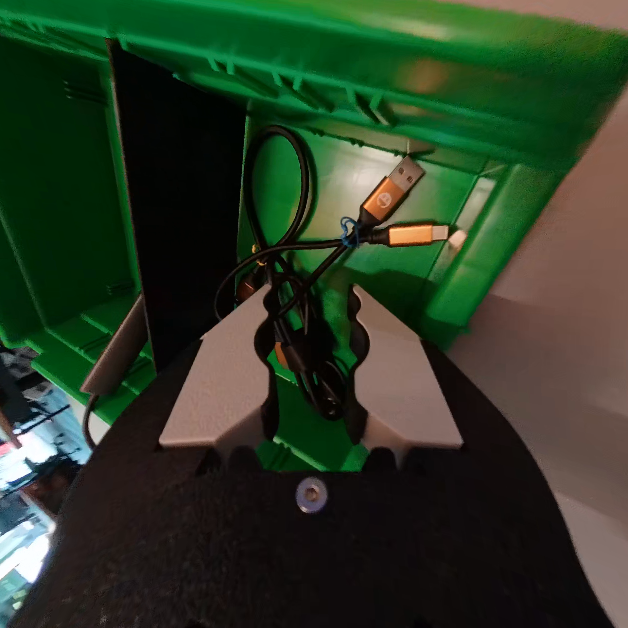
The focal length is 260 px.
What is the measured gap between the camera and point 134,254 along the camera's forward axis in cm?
25.5

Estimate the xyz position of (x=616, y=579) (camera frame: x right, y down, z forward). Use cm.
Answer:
(20.3, 17.8, 17.7)

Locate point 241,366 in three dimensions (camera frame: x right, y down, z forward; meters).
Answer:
(-0.023, 0.017, 0.083)

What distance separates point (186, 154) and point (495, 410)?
16.4 centimetres

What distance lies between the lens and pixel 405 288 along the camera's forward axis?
157 mm

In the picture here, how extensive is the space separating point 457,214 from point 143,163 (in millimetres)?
147

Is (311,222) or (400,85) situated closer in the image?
(400,85)

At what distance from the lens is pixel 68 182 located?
19.9 centimetres

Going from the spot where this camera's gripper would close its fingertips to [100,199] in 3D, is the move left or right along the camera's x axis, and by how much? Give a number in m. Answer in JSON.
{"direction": "left", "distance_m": 0.179}

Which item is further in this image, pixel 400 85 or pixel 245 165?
pixel 245 165

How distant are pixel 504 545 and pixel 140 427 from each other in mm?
79

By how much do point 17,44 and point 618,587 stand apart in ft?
1.669

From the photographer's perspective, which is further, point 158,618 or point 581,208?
point 581,208

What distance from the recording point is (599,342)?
5.08 inches

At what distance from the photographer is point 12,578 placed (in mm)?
3654

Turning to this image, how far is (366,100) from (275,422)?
9.5cm

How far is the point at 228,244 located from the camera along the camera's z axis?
0.604ft

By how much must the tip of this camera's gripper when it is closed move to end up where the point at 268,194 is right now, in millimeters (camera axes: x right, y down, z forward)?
(-29, -63, 17)

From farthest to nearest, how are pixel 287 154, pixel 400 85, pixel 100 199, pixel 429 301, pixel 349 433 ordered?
1. pixel 100 199
2. pixel 287 154
3. pixel 429 301
4. pixel 349 433
5. pixel 400 85

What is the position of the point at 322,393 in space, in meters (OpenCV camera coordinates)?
(0.006, 0.061, 0.203)

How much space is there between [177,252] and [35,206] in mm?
138

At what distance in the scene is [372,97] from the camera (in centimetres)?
6.7

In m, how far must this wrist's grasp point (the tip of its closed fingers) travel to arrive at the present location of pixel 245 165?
0.088

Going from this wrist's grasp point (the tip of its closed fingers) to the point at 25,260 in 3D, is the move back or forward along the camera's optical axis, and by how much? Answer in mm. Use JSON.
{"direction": "forward", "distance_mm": 45}

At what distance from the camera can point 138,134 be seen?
0.108 metres

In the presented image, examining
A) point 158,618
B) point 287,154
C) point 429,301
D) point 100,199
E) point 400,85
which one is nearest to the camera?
point 158,618

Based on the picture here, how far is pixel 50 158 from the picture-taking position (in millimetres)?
186
